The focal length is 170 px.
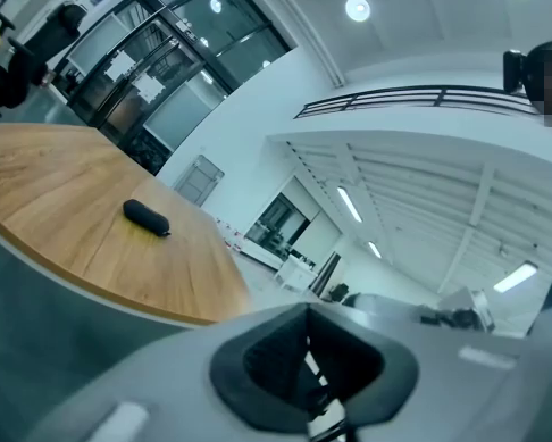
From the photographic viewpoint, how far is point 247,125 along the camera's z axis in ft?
9.501

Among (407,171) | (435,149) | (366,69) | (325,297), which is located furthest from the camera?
(325,297)

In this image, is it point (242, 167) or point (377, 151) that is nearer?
point (377, 151)

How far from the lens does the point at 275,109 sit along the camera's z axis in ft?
9.772

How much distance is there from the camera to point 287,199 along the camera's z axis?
4211 mm

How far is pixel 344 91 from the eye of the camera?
2.728 metres

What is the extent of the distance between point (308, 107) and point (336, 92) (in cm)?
75.1

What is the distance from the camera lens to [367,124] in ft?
4.449

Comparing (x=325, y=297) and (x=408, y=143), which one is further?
(x=325, y=297)

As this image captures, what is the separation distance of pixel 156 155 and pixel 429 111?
3.607m

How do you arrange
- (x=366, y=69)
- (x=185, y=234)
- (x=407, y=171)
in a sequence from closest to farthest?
1. (x=185, y=234)
2. (x=407, y=171)
3. (x=366, y=69)

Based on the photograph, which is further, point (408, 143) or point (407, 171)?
point (407, 171)

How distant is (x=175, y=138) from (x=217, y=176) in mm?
1065

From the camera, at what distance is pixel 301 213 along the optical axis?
4.562 meters

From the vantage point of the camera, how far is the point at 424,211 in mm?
1743

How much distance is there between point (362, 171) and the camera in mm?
2186

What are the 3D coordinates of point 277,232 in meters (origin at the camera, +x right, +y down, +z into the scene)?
(0.044, 0.307, 4.625)

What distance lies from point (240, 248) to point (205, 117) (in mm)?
2618

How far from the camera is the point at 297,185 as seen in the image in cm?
414.0

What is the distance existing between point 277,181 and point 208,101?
6.720 feet

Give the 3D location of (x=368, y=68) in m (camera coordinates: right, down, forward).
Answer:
(1.673, -2.969, 2.324)

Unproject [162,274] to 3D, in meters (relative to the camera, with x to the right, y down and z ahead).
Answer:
(-0.245, 0.113, 0.334)

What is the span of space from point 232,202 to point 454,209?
11.271ft
